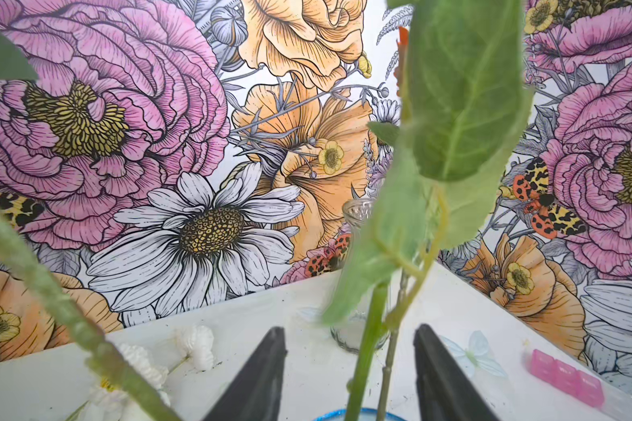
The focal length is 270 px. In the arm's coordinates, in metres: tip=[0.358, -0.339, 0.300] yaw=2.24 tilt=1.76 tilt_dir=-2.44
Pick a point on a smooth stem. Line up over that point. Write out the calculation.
Smooth stem: at (362, 370)
Going straight down, the gripper lands: below the image
Error right in the image ≈ 0.010 m
Error up in the image ≈ 0.015 m
Image right, in the arm's axes = (cos(yaw), sin(yaw)) = (cos(2.24), sin(2.24)) = (-0.620, 0.784)
Image up, in the arm's axes = (-sin(yaw), cos(yaw)) = (-0.784, -0.620)
Move = error right × image right + error up × image up = 0.010 × (-0.620, 0.784) + 0.015 × (-0.784, -0.620) = (-0.018, -0.001) m
Goal = tip + move = (0.358, -0.339) + (-0.018, -0.001) = (0.340, -0.340) m
Distance to move = √((-0.018)² + (-0.001)²) = 0.018 m
Lined up before the move (within 0.02 m)? 0.018 < 0.02, so yes
